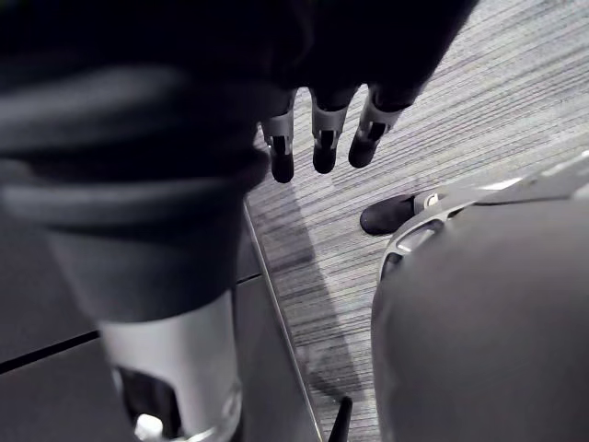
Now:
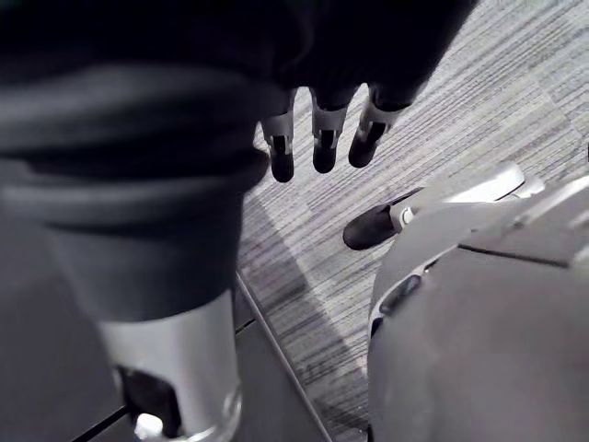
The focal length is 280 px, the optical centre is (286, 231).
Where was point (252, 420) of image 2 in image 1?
[244, 363]
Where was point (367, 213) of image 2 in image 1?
[390, 200]
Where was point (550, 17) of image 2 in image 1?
out of view
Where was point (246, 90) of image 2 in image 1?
on the gripper
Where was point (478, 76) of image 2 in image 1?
[541, 81]
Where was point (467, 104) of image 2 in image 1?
[522, 108]
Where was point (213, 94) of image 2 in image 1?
on the gripper
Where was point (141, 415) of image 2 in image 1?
on the gripper
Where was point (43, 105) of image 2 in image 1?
on the gripper
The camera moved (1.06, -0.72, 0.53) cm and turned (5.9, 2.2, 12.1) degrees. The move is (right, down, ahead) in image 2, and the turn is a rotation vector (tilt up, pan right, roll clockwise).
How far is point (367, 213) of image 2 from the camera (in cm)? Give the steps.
In image 1: (390, 200)
Lens distortion: small
With the camera's turn undone = (390, 200) rotated by (-5.9, -2.2, -12.1) degrees = (371, 209)
Parallax in x = 371 - 367 = 4 px, too small to triangulate
Depth by eye ≈ 56.6 cm
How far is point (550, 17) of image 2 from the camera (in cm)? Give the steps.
In image 1: out of view, so can't triangulate
Depth by eye ≈ 49.3 cm
